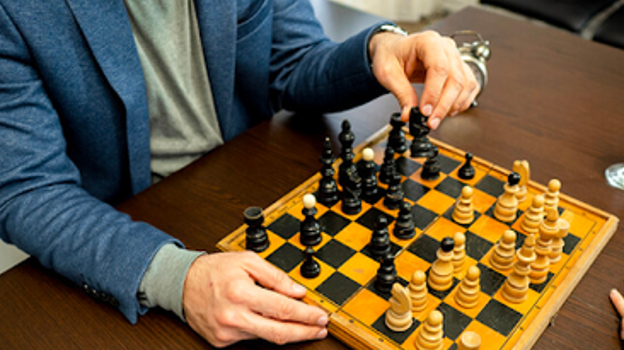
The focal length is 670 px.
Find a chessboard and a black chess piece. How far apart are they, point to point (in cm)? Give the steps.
Chessboard: at (423, 253), depth ≈ 82.3 cm
Black chess piece: at (328, 176), depth ≈ 88.6 cm
Difference in the image plane ≈ 15.6 cm
Depth difference = 88.6 - 82.3 = 6.3 cm
Distance = √(difference in the image plane² + depth difference²) = √(15.6² + 6.3²) = 16.8 cm
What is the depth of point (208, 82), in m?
1.069
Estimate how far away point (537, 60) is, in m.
1.190
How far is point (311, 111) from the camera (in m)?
1.071
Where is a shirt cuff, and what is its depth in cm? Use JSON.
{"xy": [167, 279], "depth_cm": 74.5}
